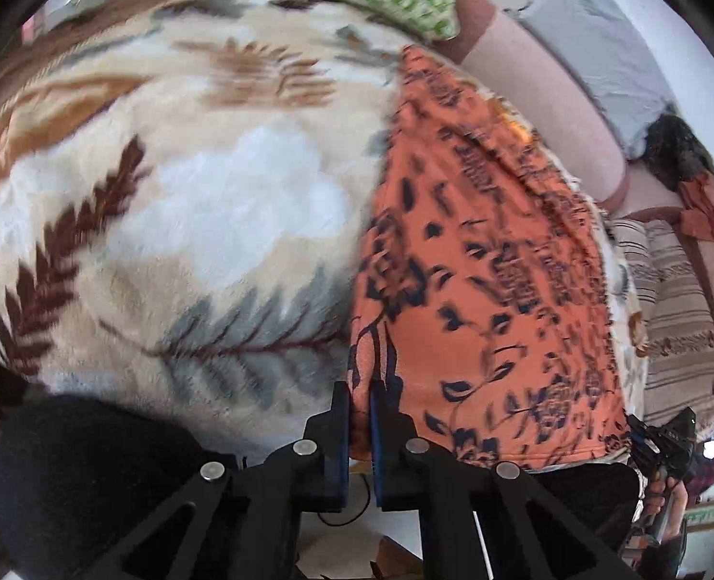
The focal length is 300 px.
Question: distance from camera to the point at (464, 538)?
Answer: Looking through the camera, the point at (464, 538) is about 3.9 cm away.

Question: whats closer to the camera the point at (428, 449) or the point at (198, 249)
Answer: Depth-wise, of the point at (428, 449) and the point at (198, 249), the nearer is the point at (428, 449).

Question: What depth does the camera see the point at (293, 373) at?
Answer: From where the picture was taken, the point at (293, 373) is about 13.8 cm away.

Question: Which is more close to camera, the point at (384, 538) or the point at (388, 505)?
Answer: Of the point at (384, 538) and the point at (388, 505), the one in front from the camera's view is the point at (388, 505).

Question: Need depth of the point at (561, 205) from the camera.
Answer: The point at (561, 205) is at a depth of 39.2 cm.

